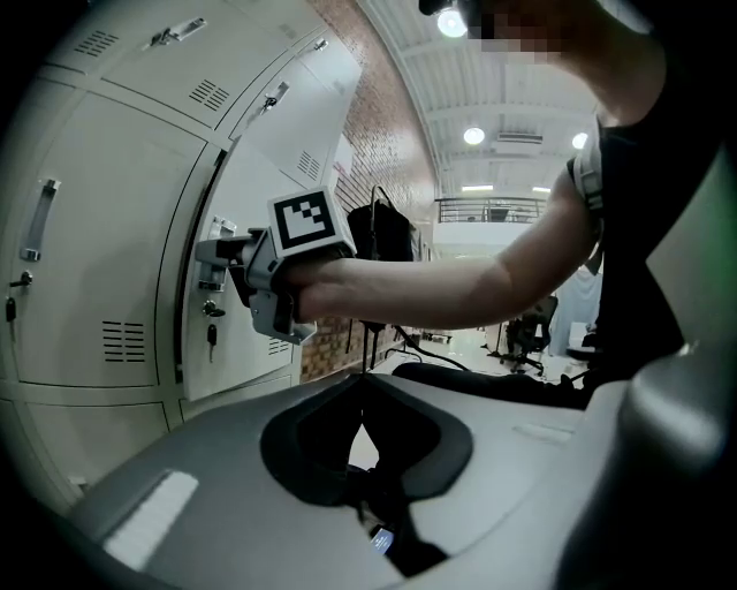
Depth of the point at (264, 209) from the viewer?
The point at (264, 209) sits about 25.4 centimetres away.
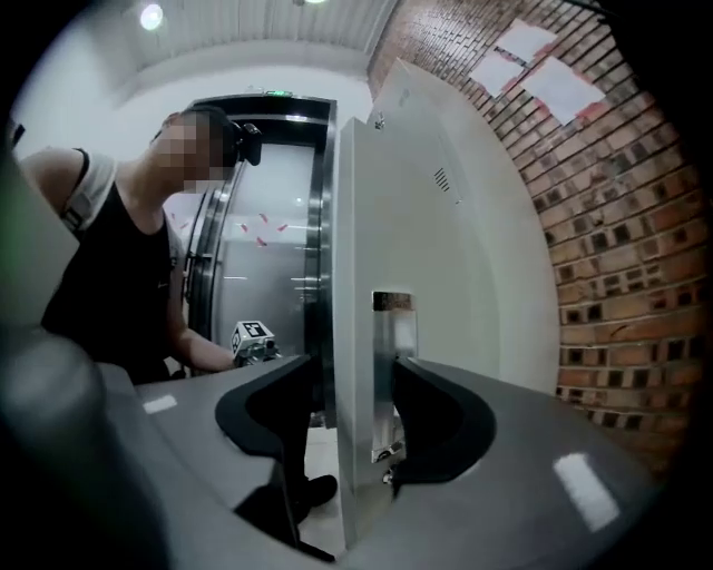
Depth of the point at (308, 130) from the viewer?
The point at (308, 130) sits about 150.9 centimetres away.
